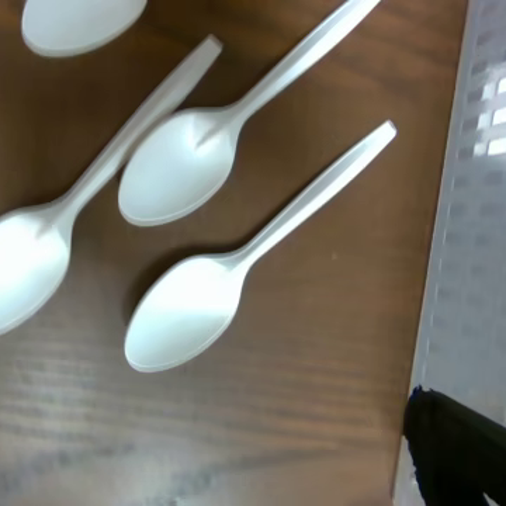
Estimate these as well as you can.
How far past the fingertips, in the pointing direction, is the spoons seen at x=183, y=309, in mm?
101
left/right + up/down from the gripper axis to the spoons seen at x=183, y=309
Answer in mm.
left by 2, down by 40
